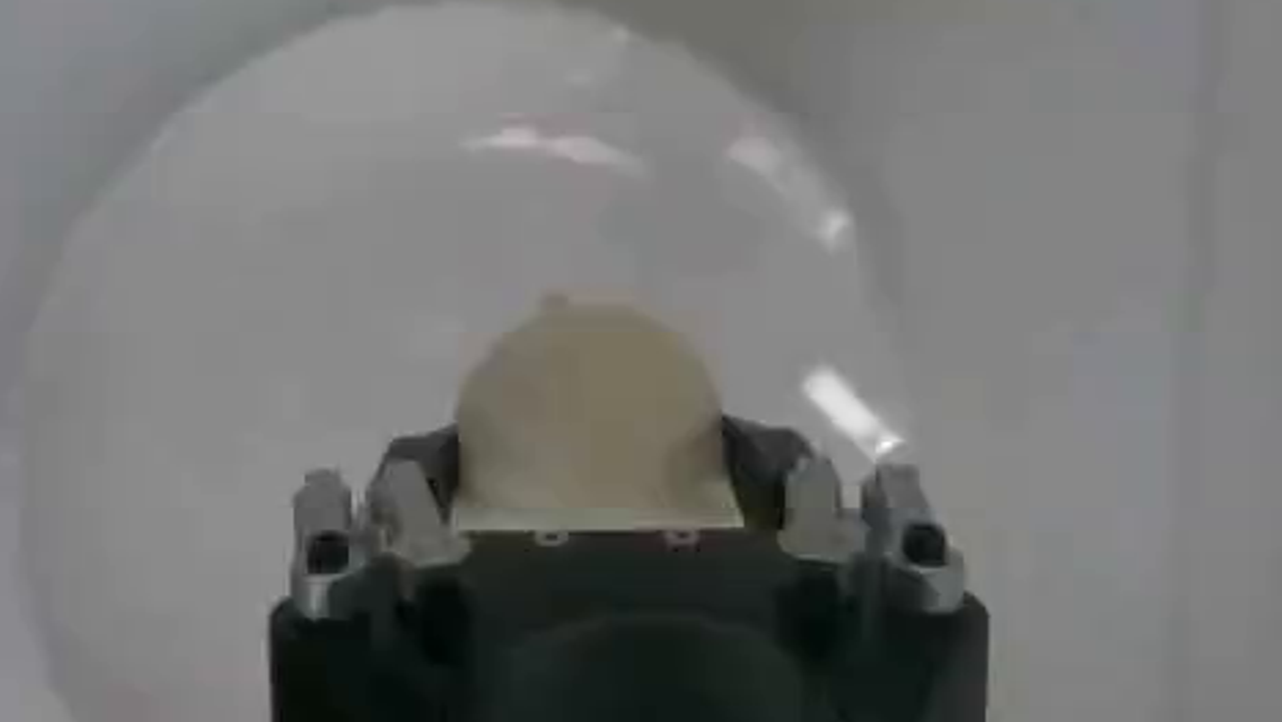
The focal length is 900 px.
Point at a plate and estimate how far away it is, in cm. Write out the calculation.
Location: (218, 322)
Opposite edges: (29, 487), (805, 159)
Apparent span = sqrt((805 - 29)^2 + (487 - 159)^2) = 842 px
Physical span ≈ 28.6 cm
Distance = focal length * physical span / apparent span = 900 * 28.6 / 842 = 30.6 cm
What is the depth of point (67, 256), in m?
0.280
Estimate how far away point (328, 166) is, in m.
0.305
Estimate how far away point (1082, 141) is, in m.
0.393
